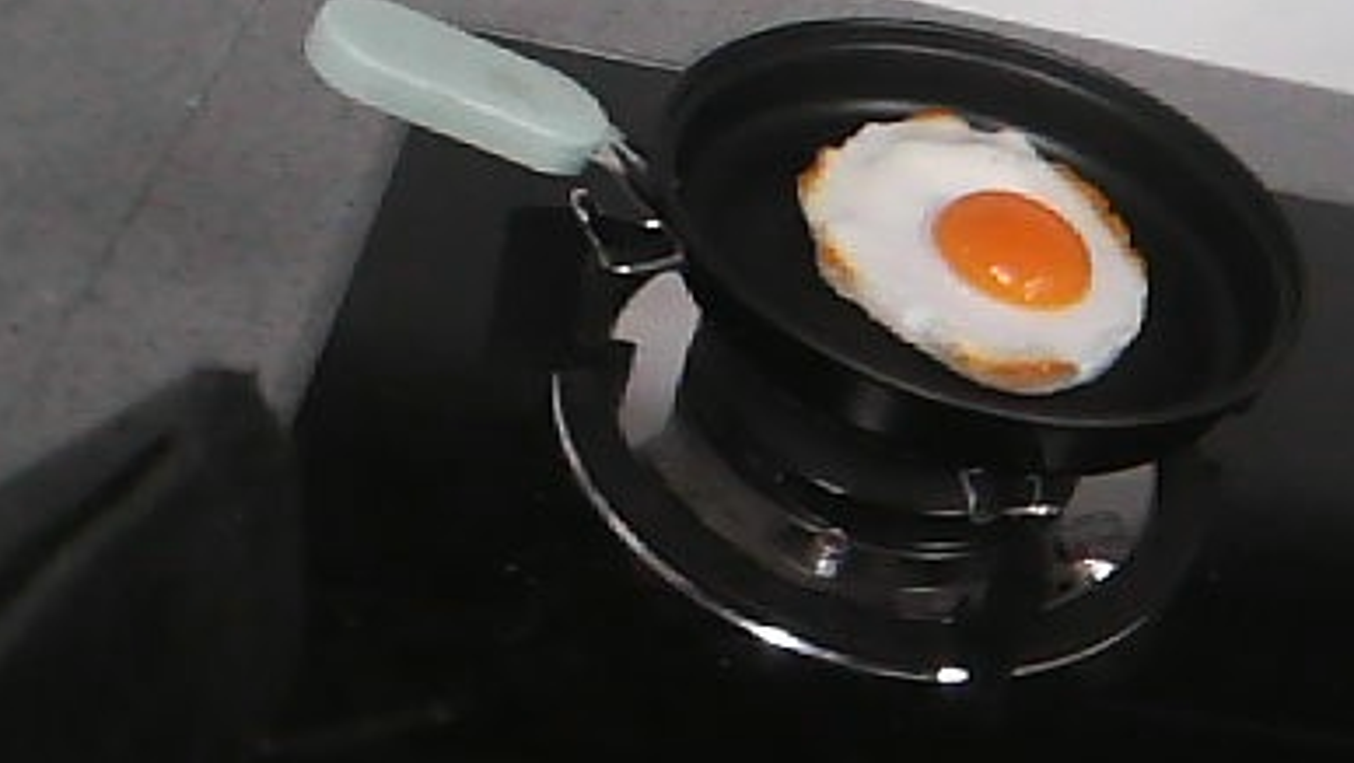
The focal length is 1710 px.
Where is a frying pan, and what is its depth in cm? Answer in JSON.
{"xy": [785, 92], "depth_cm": 46.2}
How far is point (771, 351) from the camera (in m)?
0.37
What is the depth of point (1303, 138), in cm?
69.3
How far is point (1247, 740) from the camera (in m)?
0.41
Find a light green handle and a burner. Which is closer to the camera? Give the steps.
Light green handle: at (404, 64), depth ≈ 35.6 cm
Burner: at (855, 554), depth ≈ 40.7 cm
Comparison: 35.6 < 40.7
Closer: light green handle
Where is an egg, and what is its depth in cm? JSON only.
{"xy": [970, 243], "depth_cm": 41.9}
